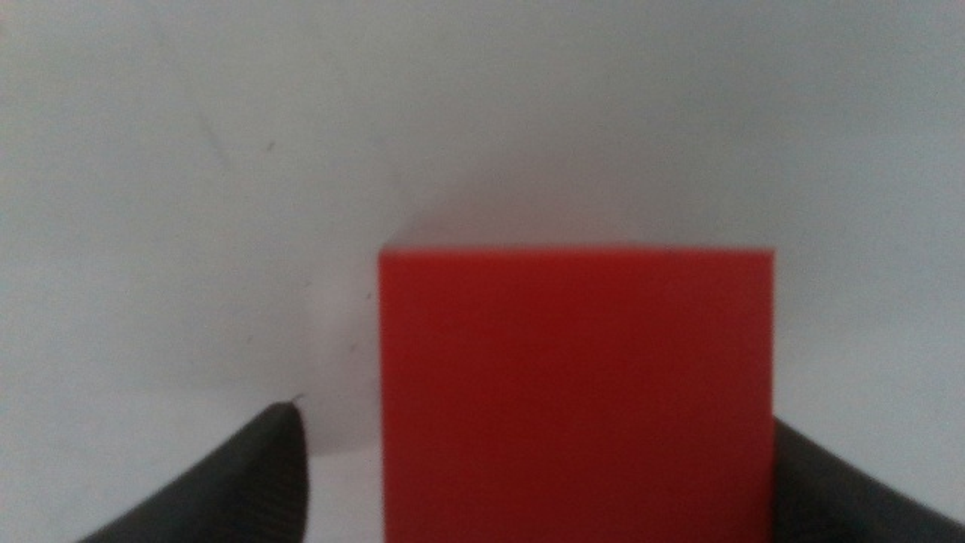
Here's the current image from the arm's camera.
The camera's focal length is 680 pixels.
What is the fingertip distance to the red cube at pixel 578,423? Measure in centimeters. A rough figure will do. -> That's about 2 centimeters.
